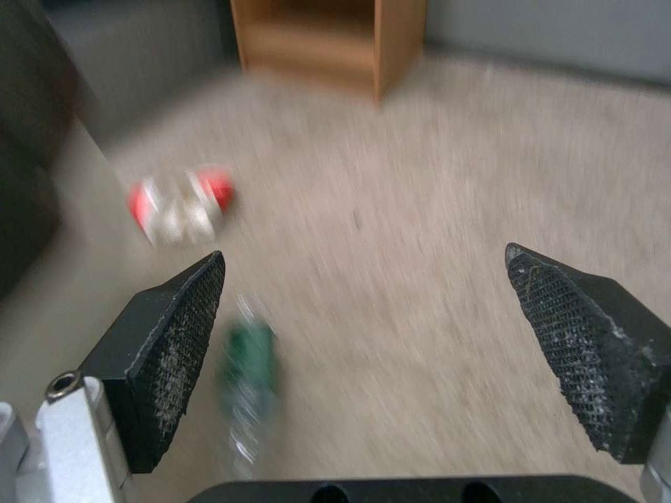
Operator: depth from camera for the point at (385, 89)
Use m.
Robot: 0.753 metres.
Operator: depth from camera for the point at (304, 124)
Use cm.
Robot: 71.0 centimetres.
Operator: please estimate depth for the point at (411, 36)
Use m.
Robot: 0.814 metres.
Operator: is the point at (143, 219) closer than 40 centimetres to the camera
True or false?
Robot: False.
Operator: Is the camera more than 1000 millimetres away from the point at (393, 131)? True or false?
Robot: False.
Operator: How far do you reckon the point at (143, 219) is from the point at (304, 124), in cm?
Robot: 33.8 centimetres.
